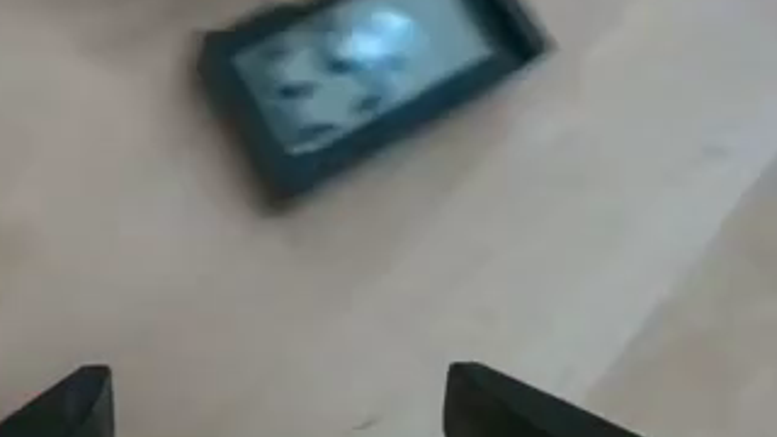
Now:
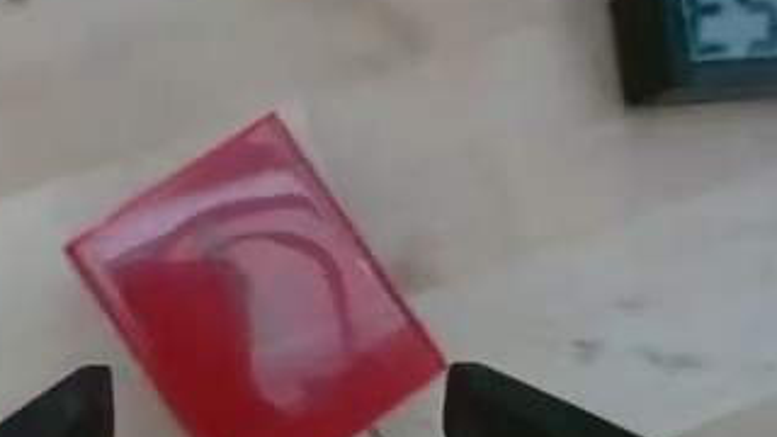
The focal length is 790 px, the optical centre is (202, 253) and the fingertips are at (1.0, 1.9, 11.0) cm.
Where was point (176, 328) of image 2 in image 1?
out of view
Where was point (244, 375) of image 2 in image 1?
out of view
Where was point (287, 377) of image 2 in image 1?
out of view
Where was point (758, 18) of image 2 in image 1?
[354, 75]
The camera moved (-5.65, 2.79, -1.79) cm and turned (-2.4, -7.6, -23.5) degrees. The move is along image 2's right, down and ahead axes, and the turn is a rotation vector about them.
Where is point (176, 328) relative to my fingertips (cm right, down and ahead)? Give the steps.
In image 1: out of view, so can't triangulate
Depth ≈ 13.3 cm
Right of the camera = (x - centre x) × depth / focal length = (176 - 202) × 13.3 / 790 = -0.4 cm
Down from the camera = (y - centre y) × depth / focal length = (328 - 253) × 13.3 / 790 = 1.3 cm
From the fingertips = (right, down, depth) - fingertips = (-0.4, 1.3, 13.3) - (1.0, 1.9, 11.0) = (-1.4, -0.6, 2.3) cm
Would the fingertips close on that exact spot? no
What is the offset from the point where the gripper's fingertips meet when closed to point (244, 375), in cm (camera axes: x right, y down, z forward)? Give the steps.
In image 1: out of view, so can't triangulate
Depth ≈ 13.3 cm
Right of the camera = (x - centre x) × depth / focal length = (244 - 202) × 13.3 / 790 = 0.7 cm
Down from the camera = (y - centre y) × depth / focal length = (375 - 253) × 13.3 / 790 = 2.1 cm
From the fingertips = (right, down, depth) - fingertips = (0.7, 2.1, 13.3) - (1.0, 1.9, 11.0) = (-0.3, 0.2, 2.3) cm
Would the fingertips close on that exact spot? no
